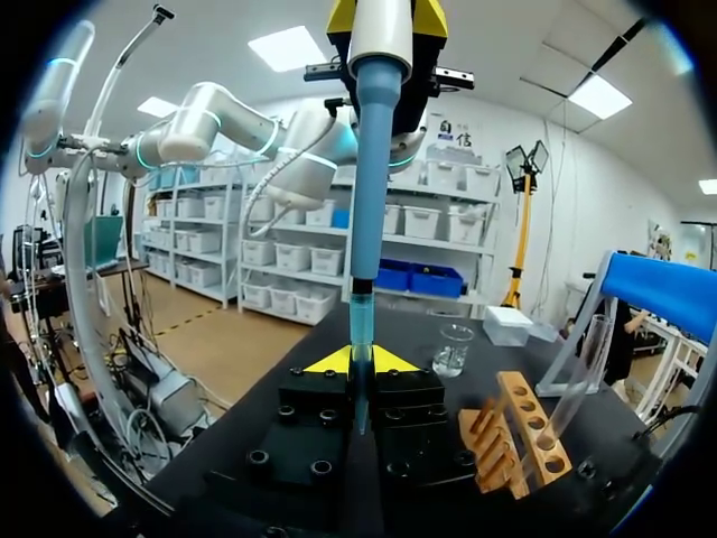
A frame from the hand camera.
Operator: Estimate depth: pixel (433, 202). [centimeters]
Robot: 213.2
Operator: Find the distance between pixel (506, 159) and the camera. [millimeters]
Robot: 1730
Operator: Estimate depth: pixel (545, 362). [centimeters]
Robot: 38.7
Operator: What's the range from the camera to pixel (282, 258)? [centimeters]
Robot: 207.6
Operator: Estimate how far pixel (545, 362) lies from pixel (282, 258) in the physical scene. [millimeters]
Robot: 2061
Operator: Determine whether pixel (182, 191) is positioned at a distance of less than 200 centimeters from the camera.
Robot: no
